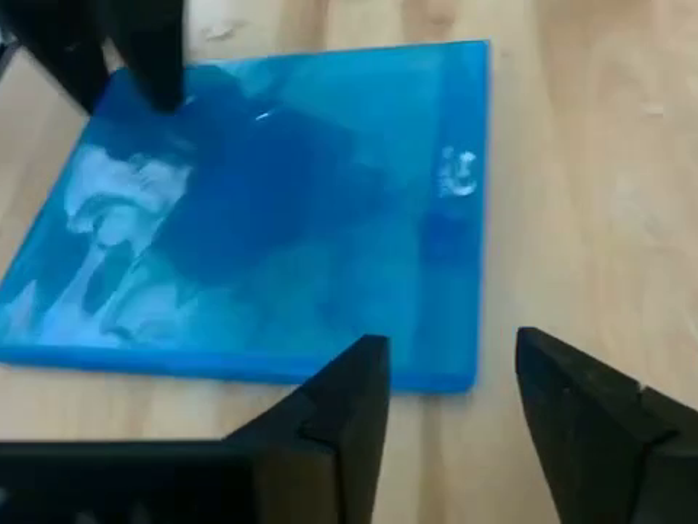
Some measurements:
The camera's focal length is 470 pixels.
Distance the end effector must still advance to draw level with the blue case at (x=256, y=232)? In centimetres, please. 5.9 cm
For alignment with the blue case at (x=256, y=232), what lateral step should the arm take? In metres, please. 0.063 m left
